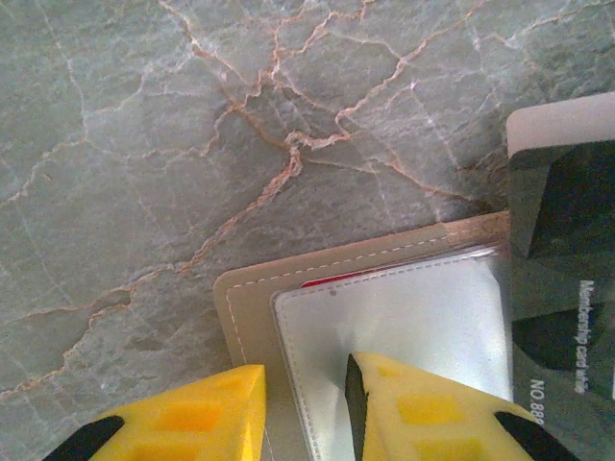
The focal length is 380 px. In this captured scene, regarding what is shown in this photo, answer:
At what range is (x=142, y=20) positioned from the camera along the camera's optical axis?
0.078m

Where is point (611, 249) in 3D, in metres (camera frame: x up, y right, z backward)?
(-0.004, 0.061, -0.075)

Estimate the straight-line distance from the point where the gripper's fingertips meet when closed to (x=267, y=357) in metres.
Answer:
0.012

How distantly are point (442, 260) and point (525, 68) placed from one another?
0.048 m

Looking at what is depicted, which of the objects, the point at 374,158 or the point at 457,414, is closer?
the point at 457,414

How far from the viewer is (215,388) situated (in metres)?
0.074

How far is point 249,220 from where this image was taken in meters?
0.090

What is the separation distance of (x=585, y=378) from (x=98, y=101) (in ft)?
0.413

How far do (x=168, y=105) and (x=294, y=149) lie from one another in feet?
0.096

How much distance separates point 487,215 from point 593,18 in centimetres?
4.8

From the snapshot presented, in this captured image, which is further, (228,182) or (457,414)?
(228,182)

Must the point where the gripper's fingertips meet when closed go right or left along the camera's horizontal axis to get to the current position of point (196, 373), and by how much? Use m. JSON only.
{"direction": "left", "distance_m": 0.029}

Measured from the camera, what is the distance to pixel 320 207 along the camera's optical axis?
90mm

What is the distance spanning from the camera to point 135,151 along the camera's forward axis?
84mm

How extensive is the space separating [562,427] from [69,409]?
0.126 m

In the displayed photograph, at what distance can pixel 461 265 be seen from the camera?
9.4 cm

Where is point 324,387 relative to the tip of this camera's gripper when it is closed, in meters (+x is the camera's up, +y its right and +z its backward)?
(-0.006, 0.004, -0.006)

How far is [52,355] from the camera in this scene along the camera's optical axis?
0.313ft

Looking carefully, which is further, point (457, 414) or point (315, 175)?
point (315, 175)

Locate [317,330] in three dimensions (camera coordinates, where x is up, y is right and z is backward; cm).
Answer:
(-2.5, 0.4, -9.6)

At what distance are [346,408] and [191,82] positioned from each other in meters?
0.089

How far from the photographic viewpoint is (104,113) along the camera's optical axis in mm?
82

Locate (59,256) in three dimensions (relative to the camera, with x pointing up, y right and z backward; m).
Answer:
(-0.006, -0.058, -0.089)

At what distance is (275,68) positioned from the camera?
0.082 m
